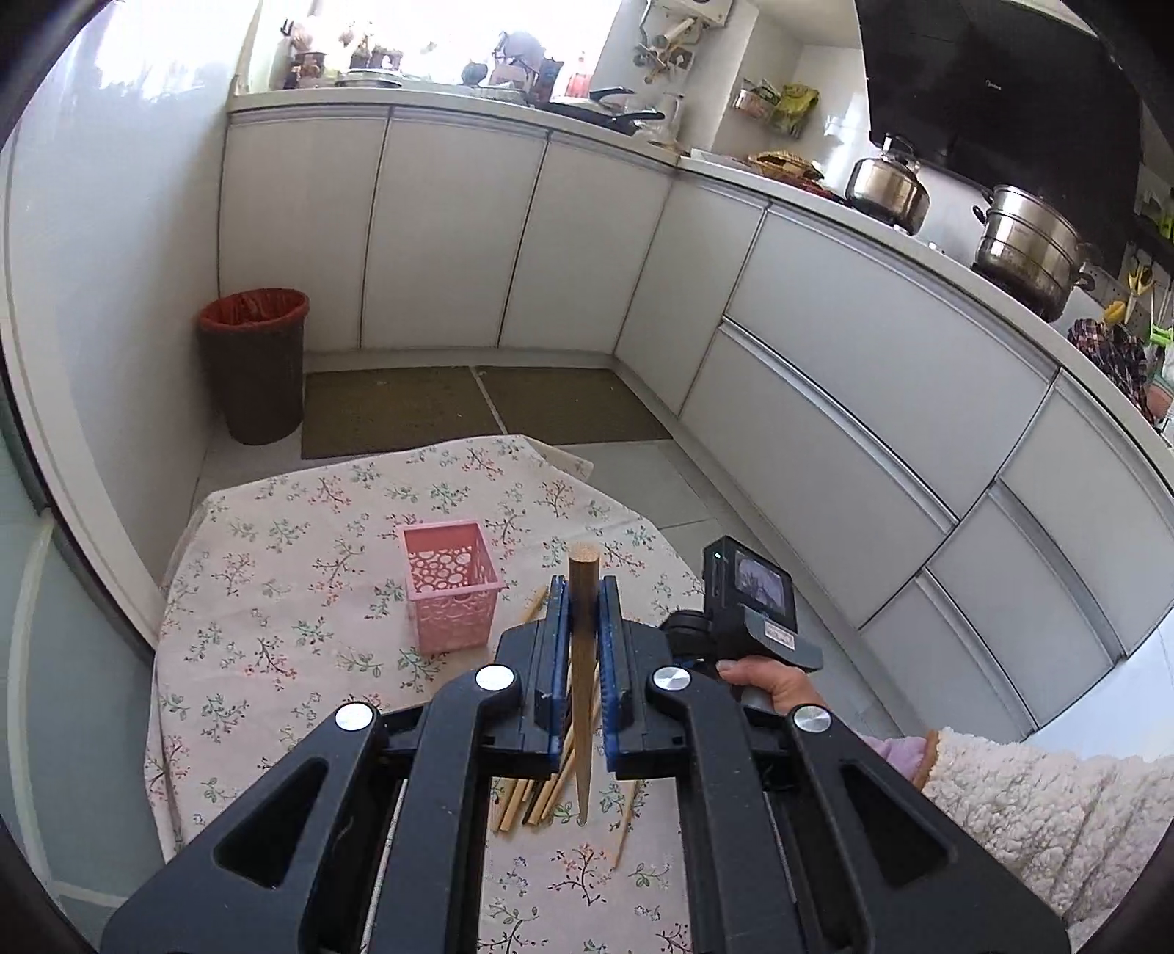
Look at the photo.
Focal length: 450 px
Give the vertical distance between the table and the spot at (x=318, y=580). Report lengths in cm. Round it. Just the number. 0
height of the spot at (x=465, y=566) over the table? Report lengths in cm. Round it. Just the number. 4
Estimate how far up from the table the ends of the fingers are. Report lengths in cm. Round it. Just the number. 29
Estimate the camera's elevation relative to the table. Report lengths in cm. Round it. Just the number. 39
